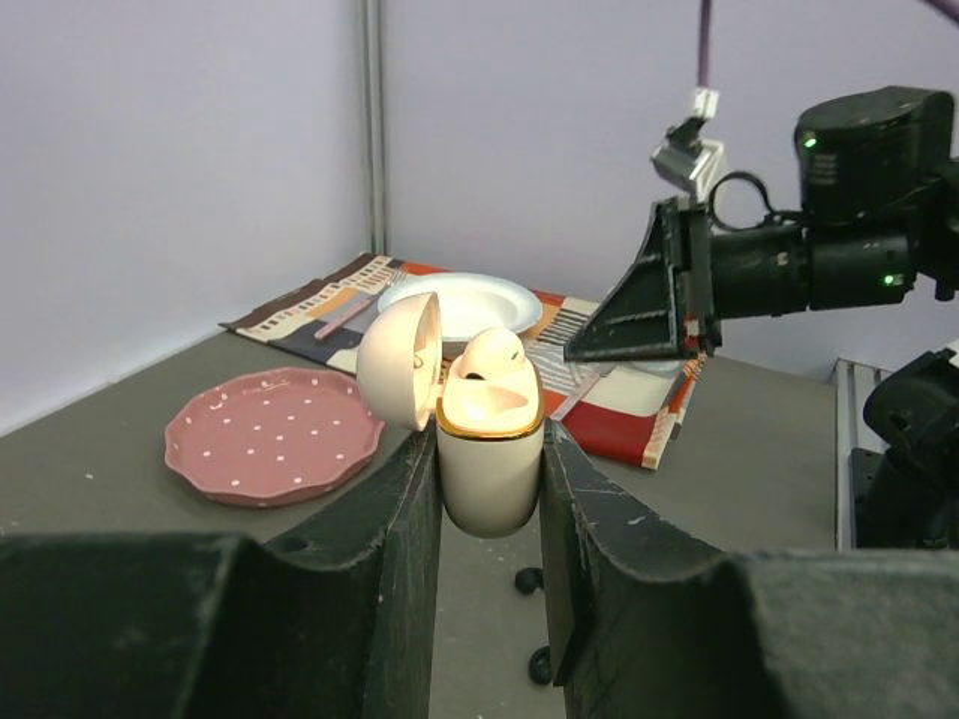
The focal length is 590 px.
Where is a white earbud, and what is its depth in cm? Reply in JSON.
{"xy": [495, 355], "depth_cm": 12.8}
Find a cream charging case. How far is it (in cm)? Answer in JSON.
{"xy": [490, 420], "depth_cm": 11.6}
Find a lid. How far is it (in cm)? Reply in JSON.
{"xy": [400, 348], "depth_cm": 11.1}
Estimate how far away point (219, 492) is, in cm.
46.6
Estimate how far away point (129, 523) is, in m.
0.46
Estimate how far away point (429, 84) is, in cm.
85.8
